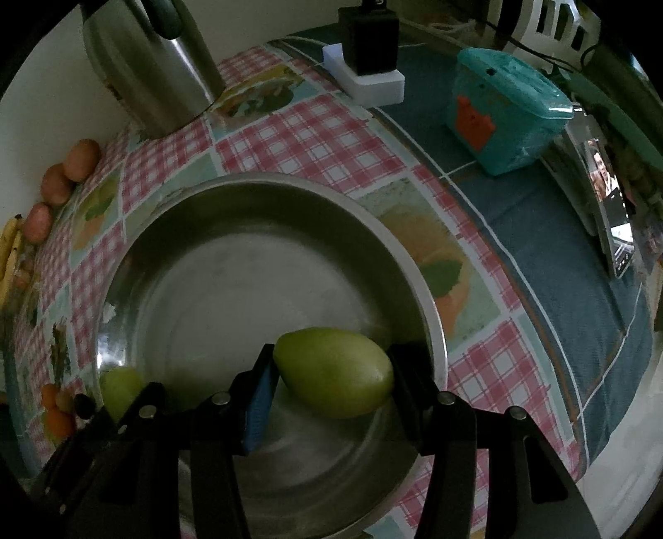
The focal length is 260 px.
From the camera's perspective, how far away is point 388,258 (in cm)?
12.1

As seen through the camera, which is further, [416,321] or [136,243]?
[136,243]

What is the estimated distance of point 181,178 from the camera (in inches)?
7.62

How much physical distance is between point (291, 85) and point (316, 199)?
18.9 centimetres

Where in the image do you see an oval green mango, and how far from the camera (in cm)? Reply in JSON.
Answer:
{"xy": [336, 371], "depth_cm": 9.4}

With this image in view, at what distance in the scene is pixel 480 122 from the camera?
0.134m

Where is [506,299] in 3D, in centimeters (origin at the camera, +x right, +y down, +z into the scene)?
(11.5, 0.9, 13.7)

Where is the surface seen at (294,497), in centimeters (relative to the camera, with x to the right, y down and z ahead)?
(-2.2, 13.2, 11.6)

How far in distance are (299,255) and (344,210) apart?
0.043m

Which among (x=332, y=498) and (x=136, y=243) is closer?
(x=332, y=498)

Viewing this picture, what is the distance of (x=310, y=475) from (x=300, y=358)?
0.290ft

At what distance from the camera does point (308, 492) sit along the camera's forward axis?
117 millimetres

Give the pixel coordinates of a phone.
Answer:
(613, 224)

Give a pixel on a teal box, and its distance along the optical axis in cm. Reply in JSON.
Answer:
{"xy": [502, 120], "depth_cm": 11.4}

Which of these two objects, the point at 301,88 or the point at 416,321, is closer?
the point at 416,321

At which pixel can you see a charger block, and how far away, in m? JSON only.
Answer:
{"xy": [369, 71], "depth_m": 0.165}

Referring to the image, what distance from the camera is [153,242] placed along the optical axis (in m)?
0.151

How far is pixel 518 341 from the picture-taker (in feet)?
0.423

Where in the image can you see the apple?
[118, 384]

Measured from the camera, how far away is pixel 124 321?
14.8 centimetres

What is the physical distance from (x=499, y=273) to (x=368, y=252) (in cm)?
9.4

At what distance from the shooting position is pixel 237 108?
213mm
